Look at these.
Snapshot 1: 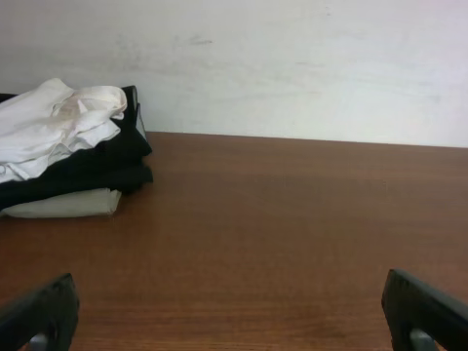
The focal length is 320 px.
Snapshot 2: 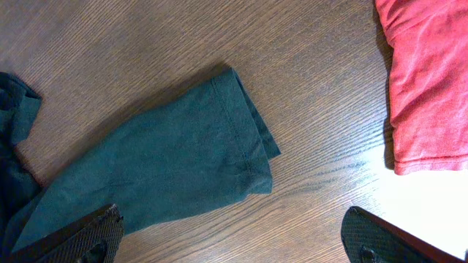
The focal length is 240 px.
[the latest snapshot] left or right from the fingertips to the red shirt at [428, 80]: Right
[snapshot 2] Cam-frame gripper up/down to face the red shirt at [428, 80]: Up
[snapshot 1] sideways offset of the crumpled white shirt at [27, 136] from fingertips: Left by 10.8 in
